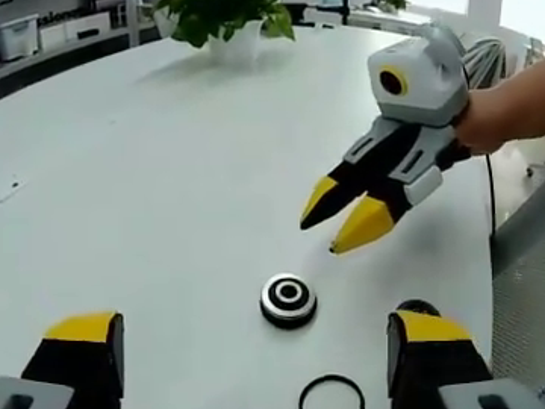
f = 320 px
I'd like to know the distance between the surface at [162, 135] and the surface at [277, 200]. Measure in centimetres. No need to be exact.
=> That's roughly 24 centimetres.
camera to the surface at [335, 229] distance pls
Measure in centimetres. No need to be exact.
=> That's 32 centimetres.
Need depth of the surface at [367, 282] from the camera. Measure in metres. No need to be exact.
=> Roughly 0.27 metres.
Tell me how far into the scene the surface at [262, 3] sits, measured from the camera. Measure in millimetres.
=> The surface at [262, 3] sits about 678 millimetres away.
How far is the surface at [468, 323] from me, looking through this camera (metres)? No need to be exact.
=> Looks like 0.23 metres.
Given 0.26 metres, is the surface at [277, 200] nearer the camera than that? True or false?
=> false
